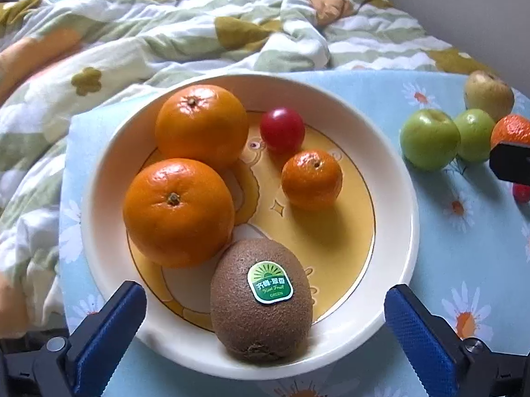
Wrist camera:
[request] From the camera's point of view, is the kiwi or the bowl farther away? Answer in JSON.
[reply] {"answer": "bowl"}
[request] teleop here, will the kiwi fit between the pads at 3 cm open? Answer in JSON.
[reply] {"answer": false}
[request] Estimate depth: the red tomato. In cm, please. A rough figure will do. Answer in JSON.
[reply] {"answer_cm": 18}
